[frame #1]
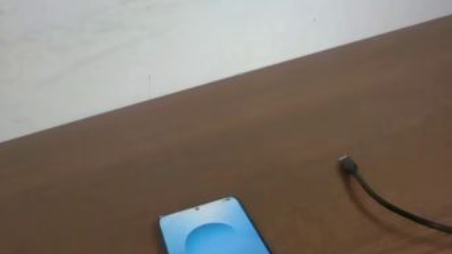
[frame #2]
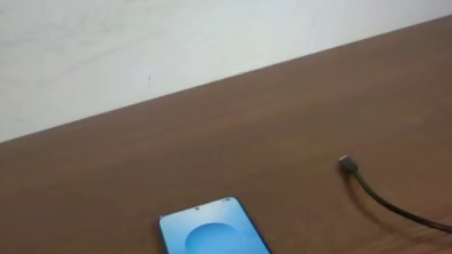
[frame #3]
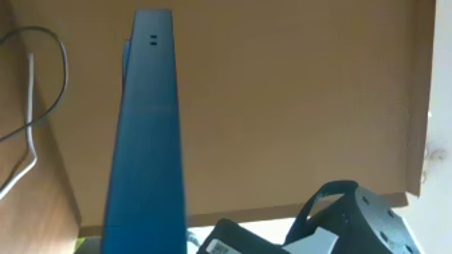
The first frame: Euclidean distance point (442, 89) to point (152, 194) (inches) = 14.1
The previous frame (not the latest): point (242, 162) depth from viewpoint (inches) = 18.0
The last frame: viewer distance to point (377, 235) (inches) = 10.4
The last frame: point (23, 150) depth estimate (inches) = 29.5
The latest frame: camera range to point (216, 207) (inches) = 41.7
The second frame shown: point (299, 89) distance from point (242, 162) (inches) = 7.1
